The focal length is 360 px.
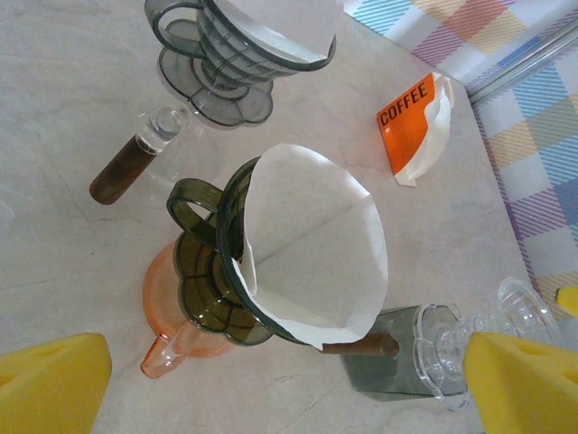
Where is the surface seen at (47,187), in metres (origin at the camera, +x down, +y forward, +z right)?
(-0.024, 0.280, -0.188)

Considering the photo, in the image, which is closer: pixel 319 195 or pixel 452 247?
pixel 319 195

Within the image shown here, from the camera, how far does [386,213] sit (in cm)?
51.2

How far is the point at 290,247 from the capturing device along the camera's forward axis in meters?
0.236

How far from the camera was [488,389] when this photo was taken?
84mm

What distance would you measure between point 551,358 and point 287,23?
0.192 meters

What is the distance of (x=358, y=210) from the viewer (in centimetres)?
21.3

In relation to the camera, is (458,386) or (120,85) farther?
(120,85)

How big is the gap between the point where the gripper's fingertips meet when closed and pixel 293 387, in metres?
0.273

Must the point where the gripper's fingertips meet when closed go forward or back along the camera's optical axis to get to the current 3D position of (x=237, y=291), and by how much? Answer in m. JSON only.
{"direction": "forward", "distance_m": 0.063}

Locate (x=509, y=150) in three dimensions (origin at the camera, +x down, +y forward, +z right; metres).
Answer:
(-0.159, 0.827, 0.532)

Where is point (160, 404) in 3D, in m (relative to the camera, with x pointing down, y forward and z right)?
(0.142, 0.269, -0.094)

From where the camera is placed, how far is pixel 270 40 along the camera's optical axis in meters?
0.192

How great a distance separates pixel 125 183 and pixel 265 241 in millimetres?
113

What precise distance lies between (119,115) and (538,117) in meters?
0.864

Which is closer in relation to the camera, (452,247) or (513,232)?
(452,247)

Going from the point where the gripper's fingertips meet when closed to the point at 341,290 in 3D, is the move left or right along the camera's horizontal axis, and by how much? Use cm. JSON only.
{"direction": "right", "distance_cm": 3.2}

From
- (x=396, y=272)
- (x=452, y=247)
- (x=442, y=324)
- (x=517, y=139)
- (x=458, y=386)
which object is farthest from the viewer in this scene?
(x=517, y=139)

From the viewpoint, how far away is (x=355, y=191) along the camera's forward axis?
21.3cm

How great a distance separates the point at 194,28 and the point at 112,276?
195 millimetres

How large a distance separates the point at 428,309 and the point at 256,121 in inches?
9.09

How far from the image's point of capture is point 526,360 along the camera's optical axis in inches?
2.86

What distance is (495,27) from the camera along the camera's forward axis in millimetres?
731

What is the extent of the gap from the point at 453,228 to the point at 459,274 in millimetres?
84

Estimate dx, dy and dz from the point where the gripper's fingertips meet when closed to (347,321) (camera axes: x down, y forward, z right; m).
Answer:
(0.019, 0.093, 0.032)

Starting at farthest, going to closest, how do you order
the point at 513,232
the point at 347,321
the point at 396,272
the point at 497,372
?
the point at 513,232
the point at 396,272
the point at 347,321
the point at 497,372

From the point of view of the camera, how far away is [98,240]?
287 millimetres
